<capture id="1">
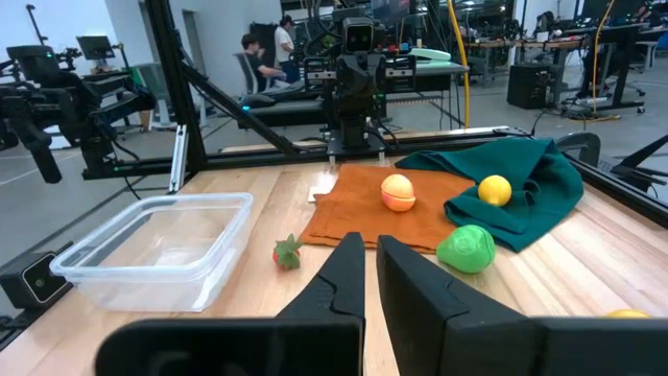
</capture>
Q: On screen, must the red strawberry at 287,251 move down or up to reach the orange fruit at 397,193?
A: Up
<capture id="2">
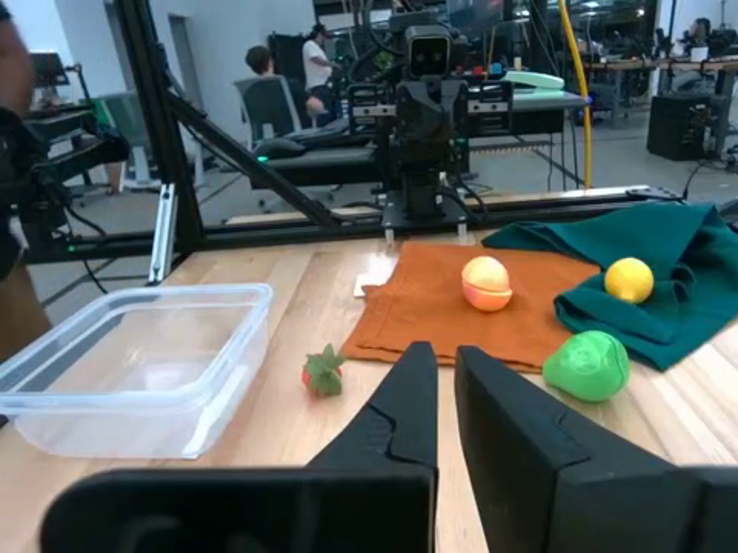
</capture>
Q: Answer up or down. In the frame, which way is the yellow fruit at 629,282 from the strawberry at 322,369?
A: Up
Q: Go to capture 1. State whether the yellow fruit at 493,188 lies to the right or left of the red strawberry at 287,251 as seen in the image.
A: Right
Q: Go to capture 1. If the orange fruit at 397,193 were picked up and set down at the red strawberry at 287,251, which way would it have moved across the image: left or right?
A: Left
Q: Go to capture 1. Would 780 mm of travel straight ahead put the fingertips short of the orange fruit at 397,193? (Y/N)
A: N
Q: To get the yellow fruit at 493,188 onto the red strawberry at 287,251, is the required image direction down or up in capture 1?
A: Down
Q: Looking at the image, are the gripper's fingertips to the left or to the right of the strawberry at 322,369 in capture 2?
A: Right
